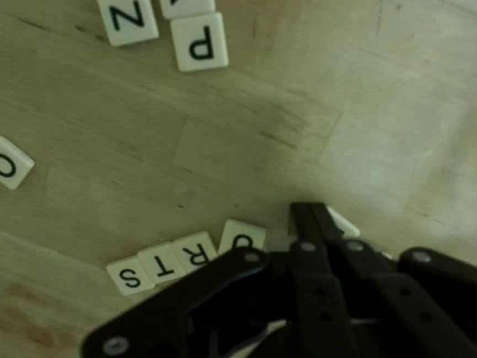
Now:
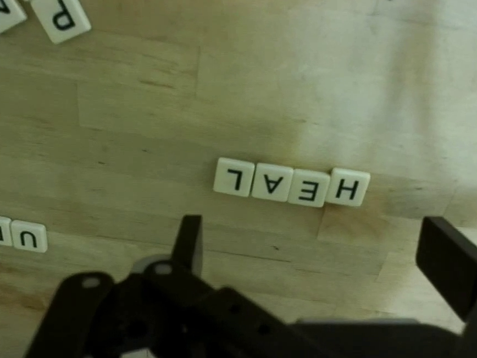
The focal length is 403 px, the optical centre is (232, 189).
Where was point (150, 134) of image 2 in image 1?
[249, 190]
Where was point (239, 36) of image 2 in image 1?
[390, 112]
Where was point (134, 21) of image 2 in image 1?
[279, 68]
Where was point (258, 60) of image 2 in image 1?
[401, 141]
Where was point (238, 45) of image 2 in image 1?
[385, 122]
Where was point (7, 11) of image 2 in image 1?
[141, 25]
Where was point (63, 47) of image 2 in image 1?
[186, 76]
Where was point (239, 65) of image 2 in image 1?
[378, 142]
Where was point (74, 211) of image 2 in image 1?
[129, 251]
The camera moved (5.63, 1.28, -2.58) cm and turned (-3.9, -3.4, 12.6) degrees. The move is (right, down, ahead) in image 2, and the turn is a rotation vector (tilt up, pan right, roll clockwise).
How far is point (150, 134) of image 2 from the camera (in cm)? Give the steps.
In image 1: (249, 190)
Lens distortion: small
Corrected for the turn = (249, 190) rotated by (3.9, 3.4, -12.6) degrees = (270, 156)
Disparity in x = 270 - 150 = 120 px
Pixels from centre = 270 - 232 = 38 px
Depth = (focal length * move right - pixels from centre * move ahead) / disparity = (403 * 5.63 - 38 * (-2.58)) / 120 = (2268.89 - (-98.04)) / 120 = 2366.93 / 120 = 19.7 cm
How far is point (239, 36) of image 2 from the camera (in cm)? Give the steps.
In image 1: (390, 112)
Lens distortion: small
Corrected for the turn = (390, 112) rotated by (3.9, 3.4, -12.6) degrees = (397, 44)
Disparity in x = 397 - 239 = 158 px
Pixels from centre = 397 - 232 = 165 px
Depth = (focal length * move right - pixels from centre * move ahead) / disparity = (403 * 5.63 - 165 * (-2.58)) / 158 = (2268.89 - (-425.7)) / 158 = 2694.59 / 158 = 17.1 cm
